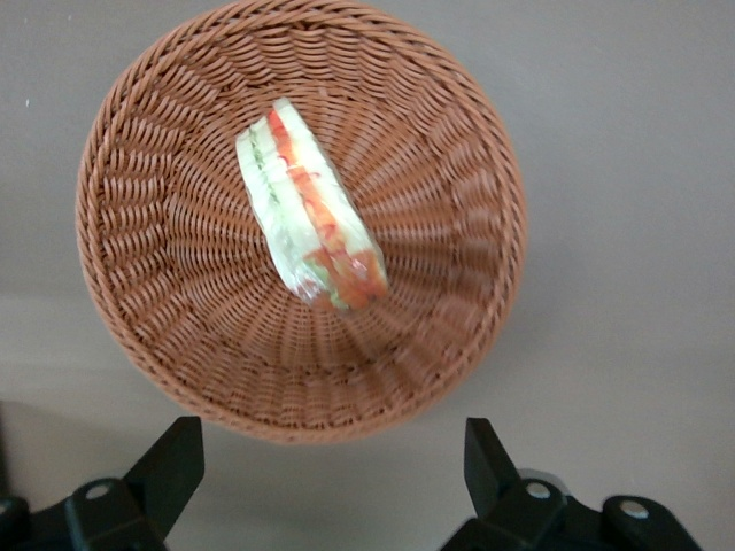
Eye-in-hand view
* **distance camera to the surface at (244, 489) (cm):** 39.9
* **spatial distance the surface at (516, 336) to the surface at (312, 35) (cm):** 26.2
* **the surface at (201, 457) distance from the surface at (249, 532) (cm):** 31.7
